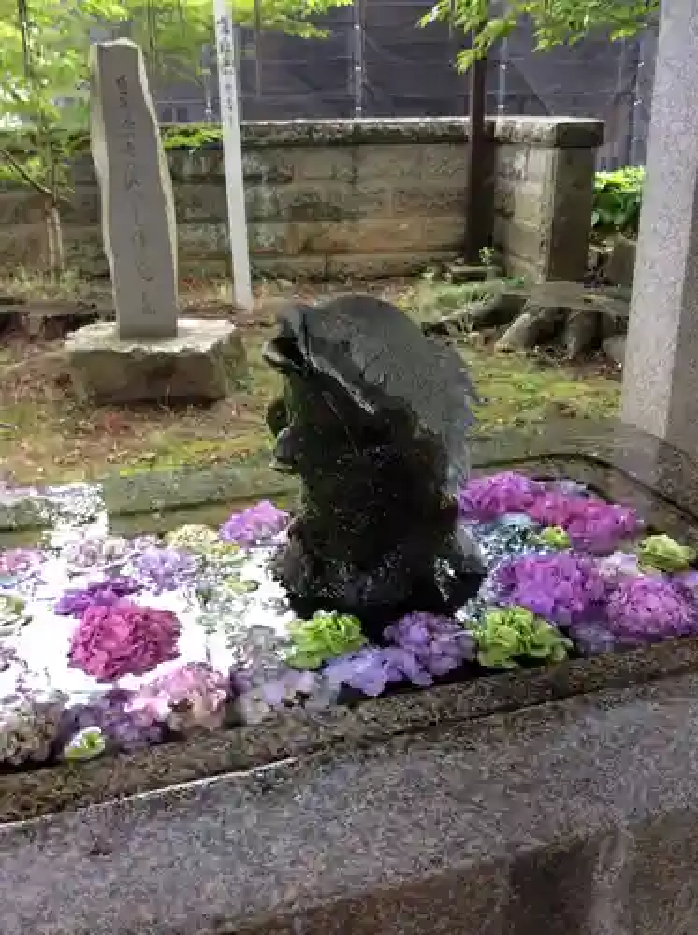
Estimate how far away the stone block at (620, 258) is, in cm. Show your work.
Edge pixels: (625, 237), (615, 286)
Actual size ≈ 34.4 cm
Size in pixels = sqrt((625 - 615)^2 + (286 - 237)^2) = 50 px
Focal length ≈ 920 px
Depth = focal length * actual size / size in pixels = 920 * 34.4 / 50 = 633.0 cm
